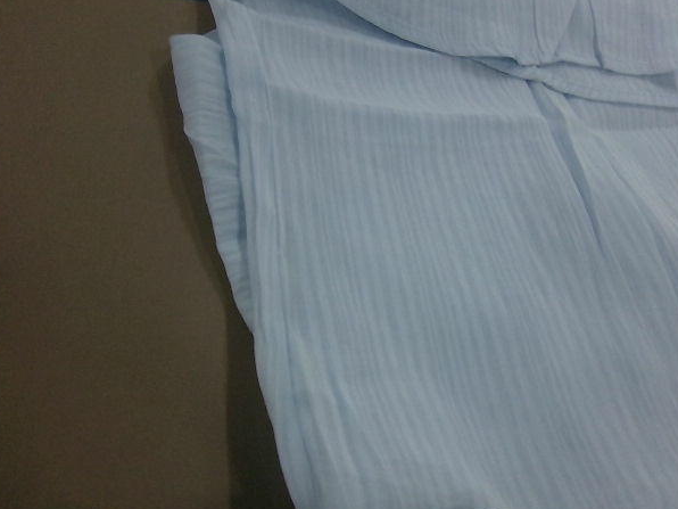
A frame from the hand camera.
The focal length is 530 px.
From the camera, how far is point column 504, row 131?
Estimated at 0.25 meters.
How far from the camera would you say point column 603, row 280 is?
I'd say 0.22 meters.
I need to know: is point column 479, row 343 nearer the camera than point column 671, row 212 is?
Yes.
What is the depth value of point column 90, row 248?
That's 0.18 meters.
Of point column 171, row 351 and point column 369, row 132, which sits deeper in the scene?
My answer is point column 369, row 132.
